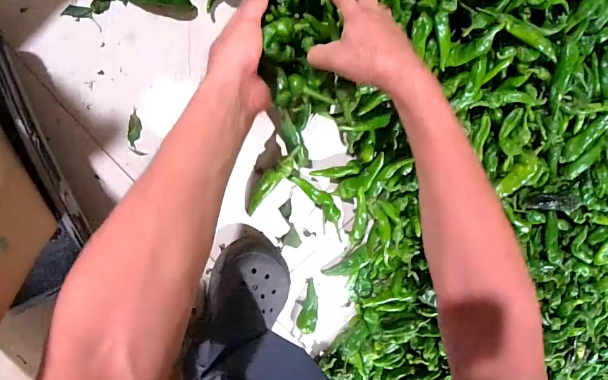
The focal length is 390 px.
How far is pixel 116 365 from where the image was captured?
0.192 m

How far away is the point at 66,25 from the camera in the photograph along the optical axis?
1.224ft

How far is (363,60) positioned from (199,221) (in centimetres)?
19.7

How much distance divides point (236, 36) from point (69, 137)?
9.81 inches

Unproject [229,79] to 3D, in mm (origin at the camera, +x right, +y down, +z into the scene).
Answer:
(-64, -99, 327)

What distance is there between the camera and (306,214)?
1.792 feet

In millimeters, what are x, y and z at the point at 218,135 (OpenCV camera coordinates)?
(-68, -45, 306)

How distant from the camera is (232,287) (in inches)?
19.27

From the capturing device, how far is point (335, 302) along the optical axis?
1.966 ft

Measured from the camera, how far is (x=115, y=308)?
0.208 metres

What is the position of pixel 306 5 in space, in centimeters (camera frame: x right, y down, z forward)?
(0.9, -20.8, 39.9)

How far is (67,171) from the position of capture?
1.397 ft

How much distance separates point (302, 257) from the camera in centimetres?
55.9

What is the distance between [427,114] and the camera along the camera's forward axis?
305 mm
